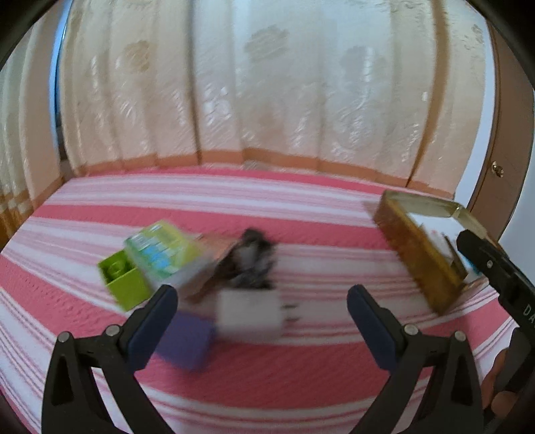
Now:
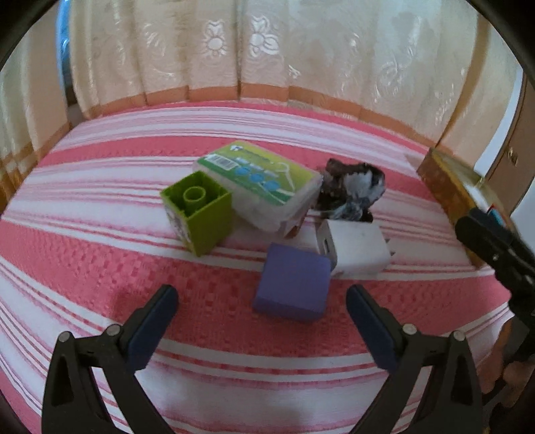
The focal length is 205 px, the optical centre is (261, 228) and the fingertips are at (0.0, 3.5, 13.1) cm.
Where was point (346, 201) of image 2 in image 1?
[240, 272]
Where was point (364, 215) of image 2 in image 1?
[262, 282]
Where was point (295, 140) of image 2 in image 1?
[234, 206]
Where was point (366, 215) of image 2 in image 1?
[264, 282]
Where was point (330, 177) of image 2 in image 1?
[229, 250]
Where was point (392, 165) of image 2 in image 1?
[340, 218]
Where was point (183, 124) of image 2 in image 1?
[144, 194]
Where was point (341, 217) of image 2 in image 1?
[237, 286]
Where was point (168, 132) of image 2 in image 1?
[131, 202]
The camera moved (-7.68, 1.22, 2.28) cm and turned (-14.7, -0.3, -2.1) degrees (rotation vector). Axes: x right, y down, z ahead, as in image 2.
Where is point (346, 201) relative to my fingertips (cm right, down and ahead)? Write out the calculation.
Same point in image 1: (240, 272)
Lens distortion: small
With the camera's turn undone = (240, 272) rotated by (14.7, 0.3, 2.1) degrees = (241, 218)
Disparity in x = 241 - 346 = -105 px
Pixels from centre = 241 - 261 = -20 px
Depth = (focal length × move right - pixels from centre × move ahead) / disparity = (205 × (-7.68) - (-20) × 2.28) / (-105) = (-1574.4 - (-45.6)) / (-105) = -1528.8 / (-105) = 14.6 cm
Right of the camera ≈ 6.5 cm
Down from the camera ≈ -2.0 cm
From the fingertips = (right, down, depth) - fingertips = (6.5, -2.0, 14.6) - (0.0, 3.5, 13.1) = (6.5, -5.5, 1.5) cm
Between the fingers? no
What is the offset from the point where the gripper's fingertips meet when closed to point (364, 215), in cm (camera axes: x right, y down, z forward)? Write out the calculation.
Same point in image 1: (262, 282)
Lens distortion: too large to triangulate
Depth ≈ 14.2 cm
Right of the camera ≈ 7.9 cm
Down from the camera ≈ -1.0 cm
From the fingertips = (right, down, depth) - fingertips = (7.9, -1.0, 14.2) - (0.0, 3.5, 13.1) = (7.9, -4.5, 1.1) cm
Between the fingers? no
